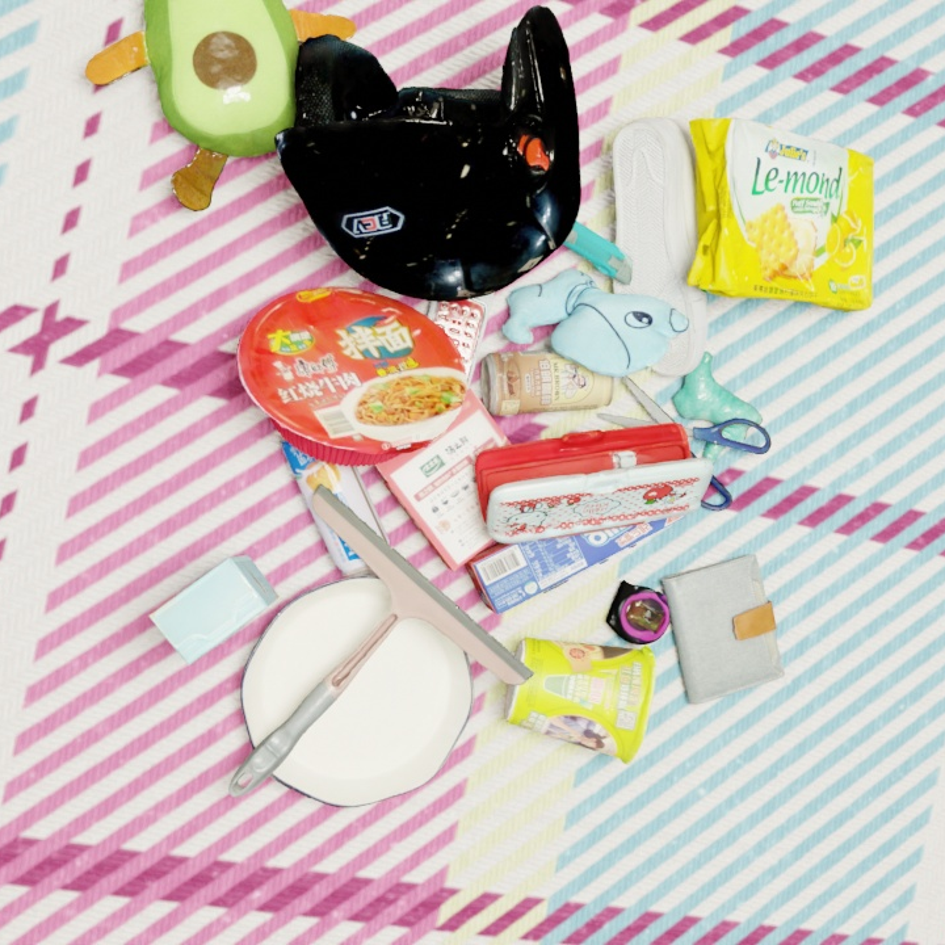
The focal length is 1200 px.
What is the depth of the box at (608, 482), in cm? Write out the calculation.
Edge pixels: (479, 507), (712, 467)
Actual span across the view ≈ 20.8 cm
Span in the image = √((712 - 479)² + (507 - 467)²) = 236 px
Distance from the camera = focal length · actual span / span in the image = 1200 · 20.8 / 236 = 105.8 cm
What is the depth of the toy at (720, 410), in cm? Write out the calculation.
Edge pixels: (700, 360), (768, 442)
Actual span across the view ≈ 10.4 cm
Span in the image = √((768 - 700)² + (442 - 360)²) = 107 px
Distance from the camera = focal length · actual span / span in the image = 1200 · 10.4 / 107 = 116.6 cm
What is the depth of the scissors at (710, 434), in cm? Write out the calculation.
Edge pixels: (604, 414), (731, 503)
Actual span across the view ≈ 15.1 cm
Span in the image = √((731 - 604)² + (503 - 414)²) = 155 px
Distance from the camera = focal length · actual span / span in the image = 1200 · 15.1 / 155 = 116.9 cm
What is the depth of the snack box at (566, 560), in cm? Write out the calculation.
Edge pixels: (488, 606), (666, 520)
Actual span across the view ≈ 18.7 cm
Span in the image = √((666 - 488)² + (606 - 520)²) = 198 px
Distance from the camera = focal length · actual span / span in the image = 1200 · 18.7 / 198 = 113.3 cm
